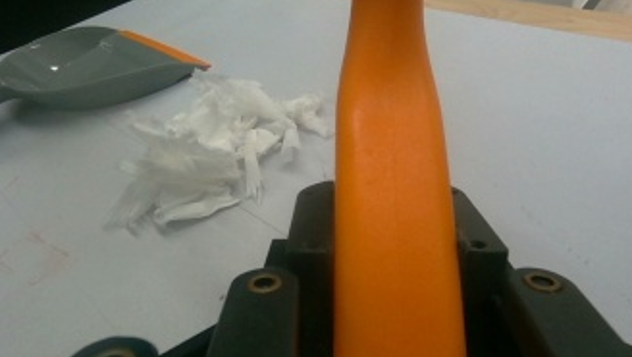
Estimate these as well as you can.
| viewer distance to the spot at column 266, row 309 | 6.4 cm |
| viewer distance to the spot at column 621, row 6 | 168.3 cm |
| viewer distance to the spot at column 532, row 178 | 23.7 cm |
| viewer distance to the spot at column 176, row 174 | 25.0 cm |
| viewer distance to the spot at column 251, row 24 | 47.5 cm |
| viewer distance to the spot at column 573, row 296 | 6.4 cm |
